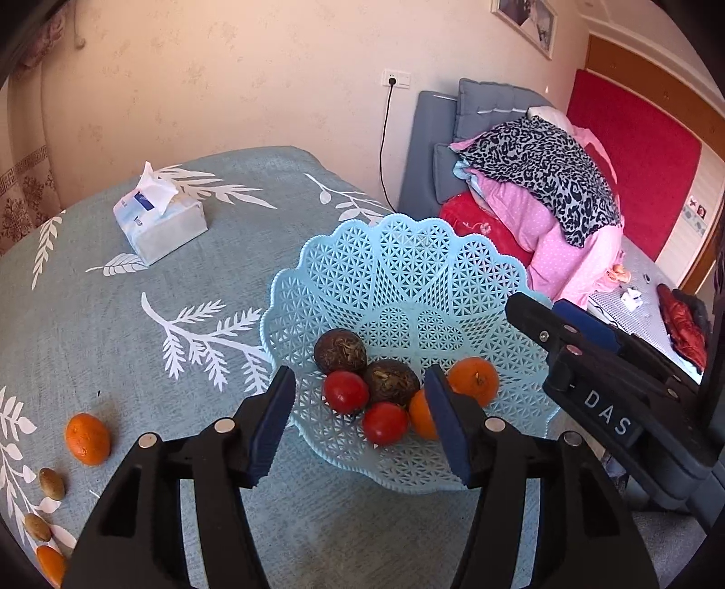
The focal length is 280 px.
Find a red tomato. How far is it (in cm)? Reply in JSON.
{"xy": [345, 393], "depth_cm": 15.8}
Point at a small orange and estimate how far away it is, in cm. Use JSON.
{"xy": [474, 377], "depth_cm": 16.9}
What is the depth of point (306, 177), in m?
0.408
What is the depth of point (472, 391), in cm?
16.6
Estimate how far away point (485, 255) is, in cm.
23.2
